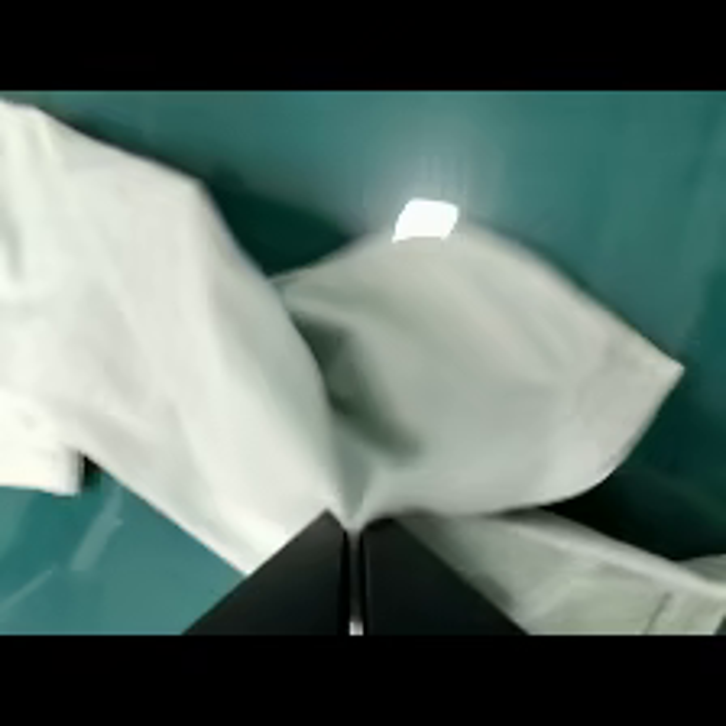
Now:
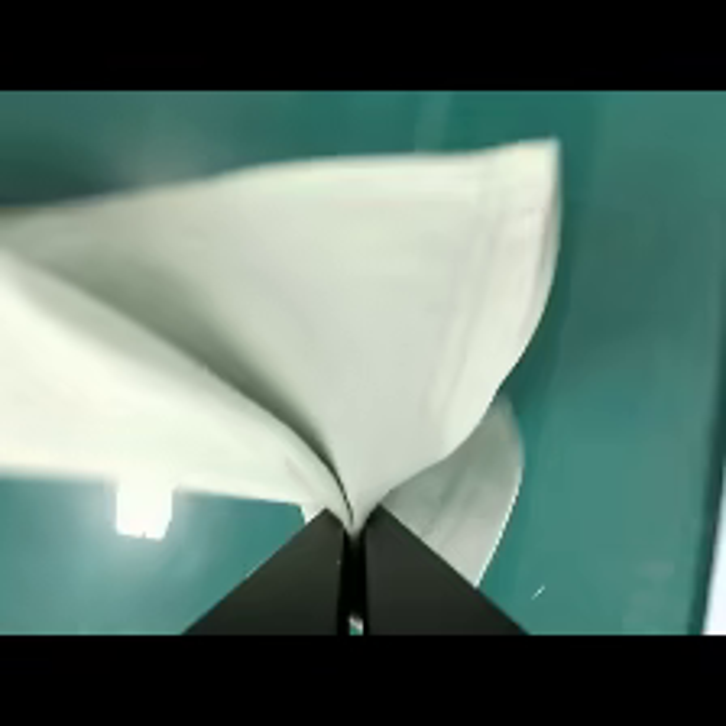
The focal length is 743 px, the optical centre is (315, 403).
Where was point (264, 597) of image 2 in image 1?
on the gripper
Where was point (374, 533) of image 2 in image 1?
on the gripper
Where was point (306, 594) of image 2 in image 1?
on the gripper
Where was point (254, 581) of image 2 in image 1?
on the gripper
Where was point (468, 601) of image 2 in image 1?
on the gripper
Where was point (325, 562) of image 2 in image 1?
on the gripper
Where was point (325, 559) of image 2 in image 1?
on the gripper
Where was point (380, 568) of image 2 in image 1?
on the gripper
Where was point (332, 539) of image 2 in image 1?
on the gripper
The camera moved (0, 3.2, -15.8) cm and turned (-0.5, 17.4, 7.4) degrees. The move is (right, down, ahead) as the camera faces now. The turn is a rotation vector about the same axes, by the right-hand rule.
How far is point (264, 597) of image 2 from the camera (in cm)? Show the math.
Same point in image 1: it moves with the camera, so can't triangulate
Depth ≈ 11.5 cm
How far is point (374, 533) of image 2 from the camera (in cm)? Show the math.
Same point in image 1: it moves with the camera, so can't triangulate
Depth ≈ 14.3 cm
